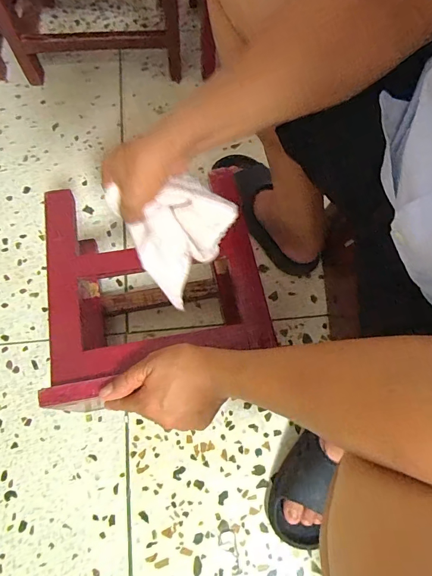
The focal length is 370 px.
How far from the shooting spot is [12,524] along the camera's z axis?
52.4 cm

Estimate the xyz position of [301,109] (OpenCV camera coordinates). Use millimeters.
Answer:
(82, -171, 350)

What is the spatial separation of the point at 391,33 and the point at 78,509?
2.208 feet

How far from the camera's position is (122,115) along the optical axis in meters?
0.761

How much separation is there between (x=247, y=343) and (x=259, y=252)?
27.5 cm

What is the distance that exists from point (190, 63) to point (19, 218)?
51.0cm

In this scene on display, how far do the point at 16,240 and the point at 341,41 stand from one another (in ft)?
1.967

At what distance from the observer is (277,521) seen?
54.4 cm

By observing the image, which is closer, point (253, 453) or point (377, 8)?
point (377, 8)

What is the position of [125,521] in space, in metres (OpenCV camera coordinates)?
(-0.133, 0.343, 0.538)

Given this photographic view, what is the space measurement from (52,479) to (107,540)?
11.9 cm

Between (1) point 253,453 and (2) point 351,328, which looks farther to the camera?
(2) point 351,328

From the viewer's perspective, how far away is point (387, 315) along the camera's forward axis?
40.2cm

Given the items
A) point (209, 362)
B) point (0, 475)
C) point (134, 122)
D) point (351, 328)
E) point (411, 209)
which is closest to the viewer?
point (411, 209)

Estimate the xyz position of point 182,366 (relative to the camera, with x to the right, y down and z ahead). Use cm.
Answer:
(-3.5, 8.4, 39.2)

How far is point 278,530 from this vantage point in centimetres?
54.3

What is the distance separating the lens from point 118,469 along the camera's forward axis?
0.562 metres

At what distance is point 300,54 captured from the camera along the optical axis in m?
0.308

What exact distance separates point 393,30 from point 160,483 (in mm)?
614

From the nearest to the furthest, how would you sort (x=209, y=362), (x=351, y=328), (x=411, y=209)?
(x=411, y=209), (x=209, y=362), (x=351, y=328)

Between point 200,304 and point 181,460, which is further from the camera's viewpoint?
point 200,304

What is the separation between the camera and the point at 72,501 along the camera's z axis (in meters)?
0.539

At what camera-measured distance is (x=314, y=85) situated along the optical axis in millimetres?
328
